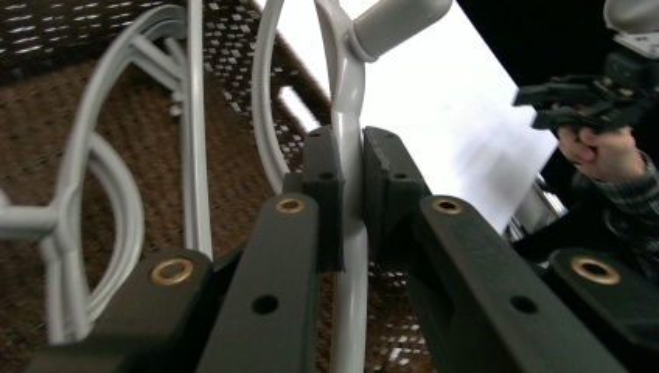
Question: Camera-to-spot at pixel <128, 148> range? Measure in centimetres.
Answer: 28.5 cm

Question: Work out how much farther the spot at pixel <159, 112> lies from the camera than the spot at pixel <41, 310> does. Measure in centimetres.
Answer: 8.2 cm

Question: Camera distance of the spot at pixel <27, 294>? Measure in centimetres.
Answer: 22.4 cm

